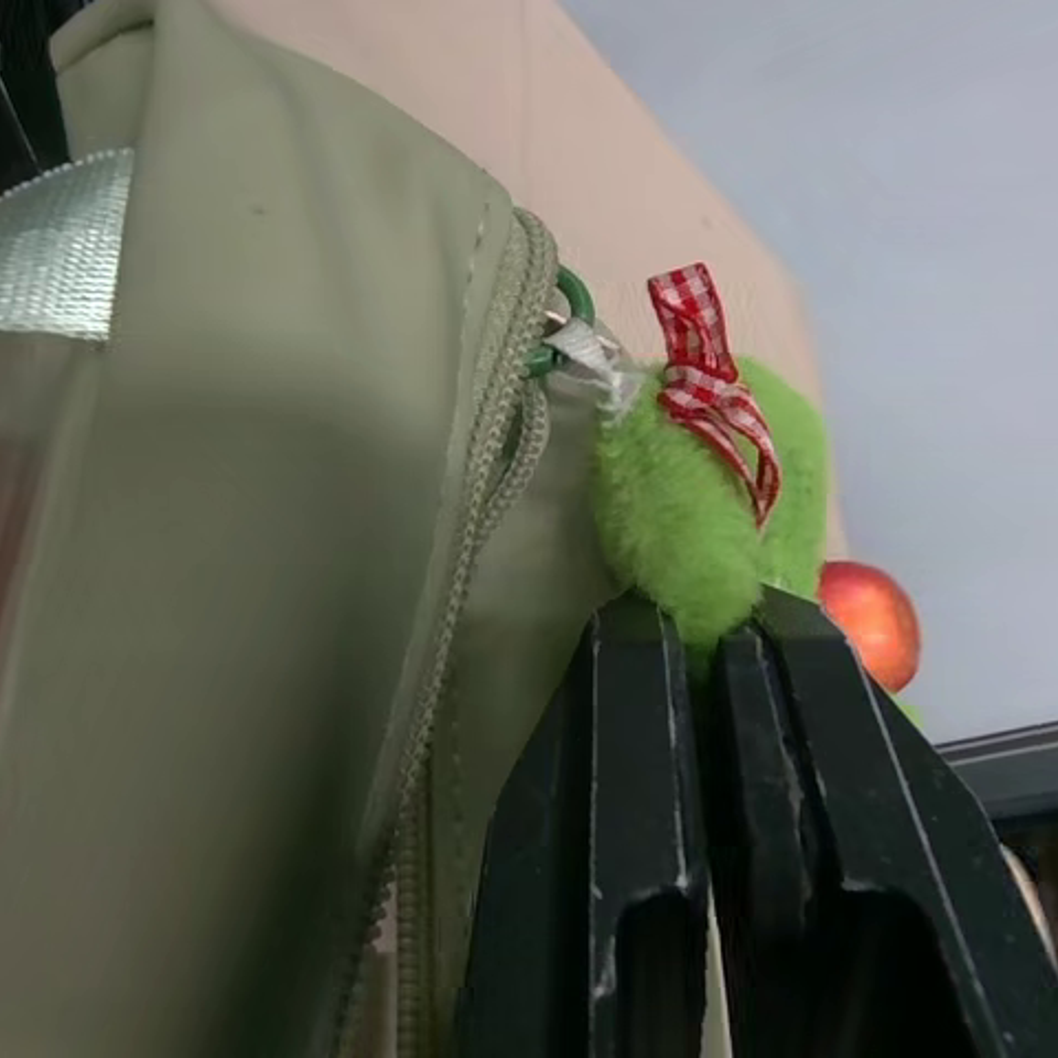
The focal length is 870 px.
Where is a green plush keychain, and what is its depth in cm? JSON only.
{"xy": [682, 497], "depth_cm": 9.1}
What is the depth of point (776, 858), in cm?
6.2
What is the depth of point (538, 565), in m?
0.103
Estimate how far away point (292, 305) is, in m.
0.085
